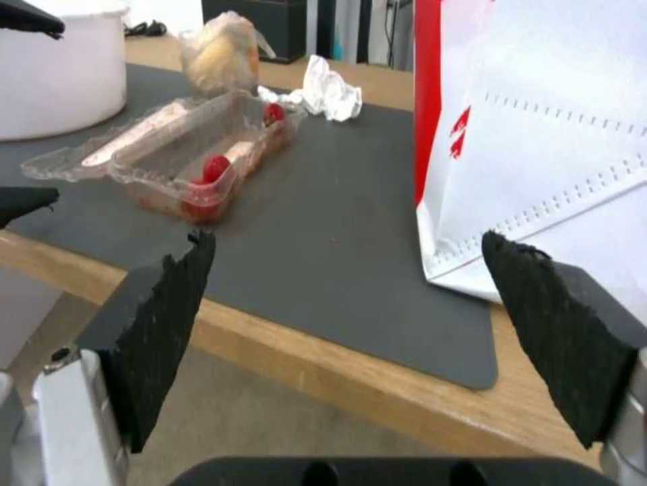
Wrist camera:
As seen in the photo, which lies farther from the camera: the spot at pixel x=37, y=298 or the spot at pixel x=590, y=88?
The farther one is the spot at pixel x=37, y=298.
Is the spot at pixel x=319, y=424 less than 80 inches from the camera?
yes
between the spot at pixel x=48, y=335 and the spot at pixel x=598, y=396 which is further from camera
The spot at pixel x=48, y=335, it's more distant.
